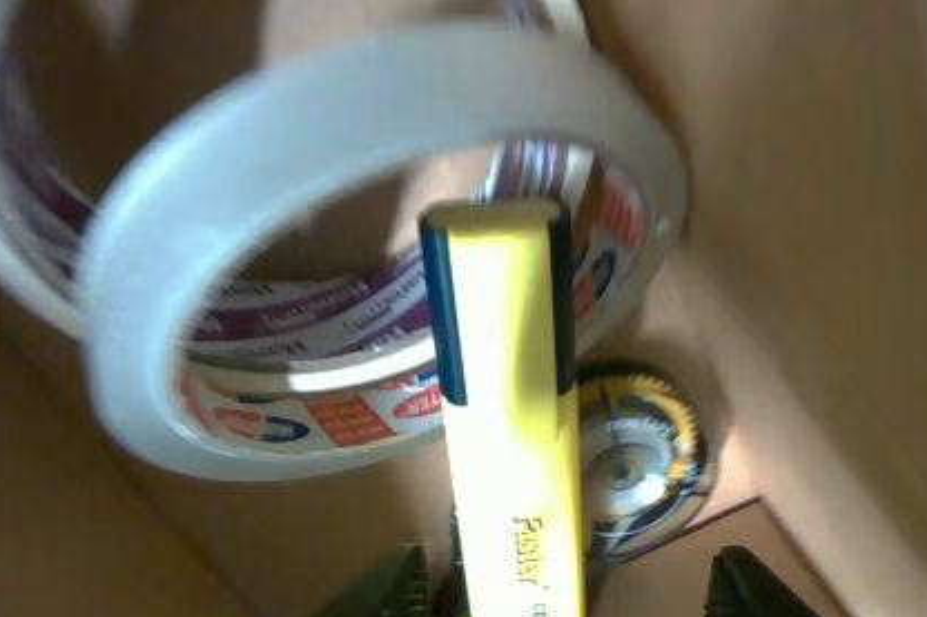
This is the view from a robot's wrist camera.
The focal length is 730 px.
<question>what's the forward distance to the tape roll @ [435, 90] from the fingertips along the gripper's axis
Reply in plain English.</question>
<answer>Looks like 0.016 metres.</answer>
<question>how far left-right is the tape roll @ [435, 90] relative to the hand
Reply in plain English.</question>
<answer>Roughly 0.014 metres to the left for the tape roll @ [435, 90].</answer>
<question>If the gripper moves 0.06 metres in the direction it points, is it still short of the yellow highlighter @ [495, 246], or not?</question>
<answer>no</answer>
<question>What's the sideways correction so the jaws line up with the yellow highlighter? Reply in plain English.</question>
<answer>That's 0.009 metres to the left.</answer>
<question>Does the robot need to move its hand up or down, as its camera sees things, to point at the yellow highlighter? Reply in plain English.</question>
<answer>Head up to aim at the yellow highlighter.</answer>
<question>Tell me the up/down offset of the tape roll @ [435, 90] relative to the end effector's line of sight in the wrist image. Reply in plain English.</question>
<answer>About 0.060 metres up.</answer>
